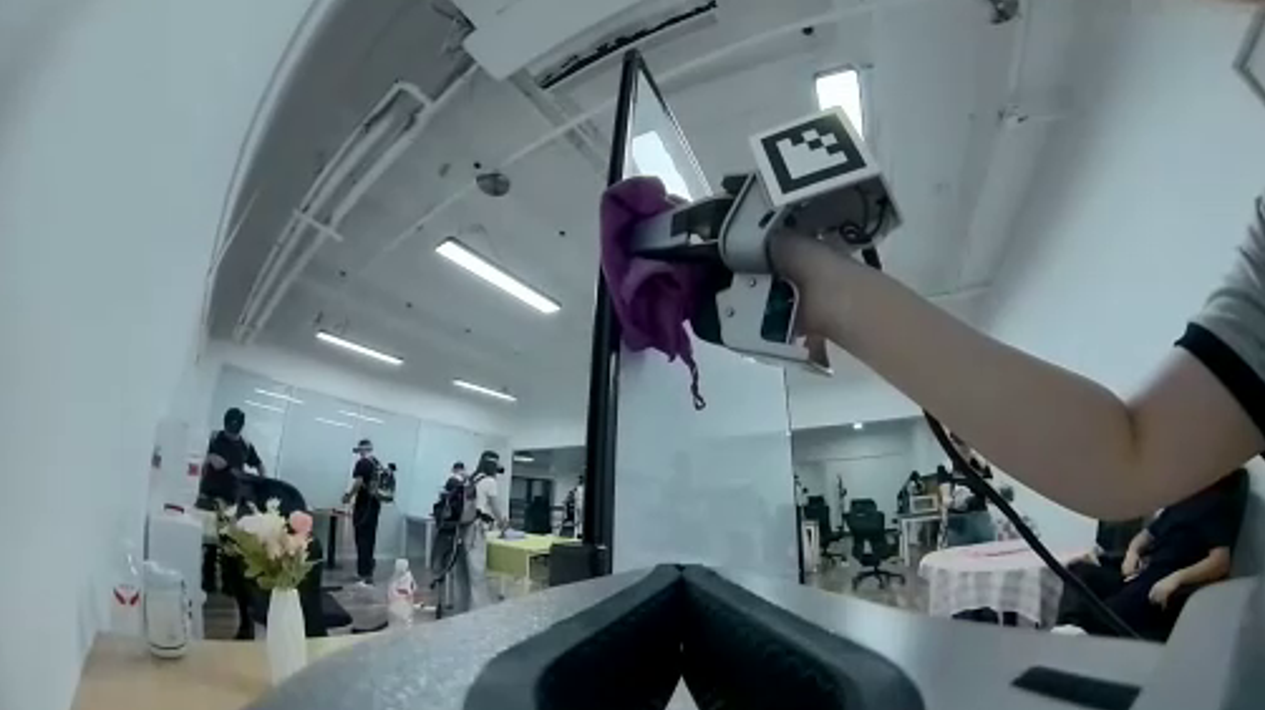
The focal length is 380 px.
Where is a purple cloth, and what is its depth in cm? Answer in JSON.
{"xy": [656, 298], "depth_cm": 27.6}
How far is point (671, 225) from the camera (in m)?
0.260
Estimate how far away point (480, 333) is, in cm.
521.9
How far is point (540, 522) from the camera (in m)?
4.640
